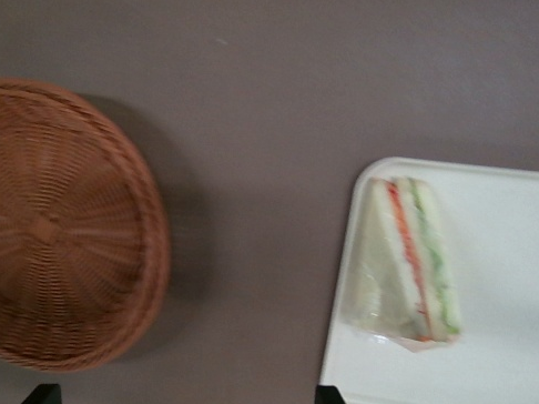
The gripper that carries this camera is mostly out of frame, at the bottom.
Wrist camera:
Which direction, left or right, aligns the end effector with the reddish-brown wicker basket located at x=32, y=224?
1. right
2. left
2. left
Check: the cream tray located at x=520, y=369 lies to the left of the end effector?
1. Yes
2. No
2. No
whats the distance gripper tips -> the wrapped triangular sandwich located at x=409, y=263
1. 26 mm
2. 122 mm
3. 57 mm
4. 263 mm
4. 263 mm
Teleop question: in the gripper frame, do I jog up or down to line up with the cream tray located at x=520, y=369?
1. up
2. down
2. down
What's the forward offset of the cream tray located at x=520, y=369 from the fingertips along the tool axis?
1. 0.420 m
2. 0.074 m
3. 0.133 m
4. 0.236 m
4. 0.236 m
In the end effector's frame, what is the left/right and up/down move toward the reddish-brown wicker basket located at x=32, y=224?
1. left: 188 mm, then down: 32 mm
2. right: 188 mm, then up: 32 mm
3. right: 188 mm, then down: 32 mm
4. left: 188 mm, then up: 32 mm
4. left: 188 mm, then up: 32 mm
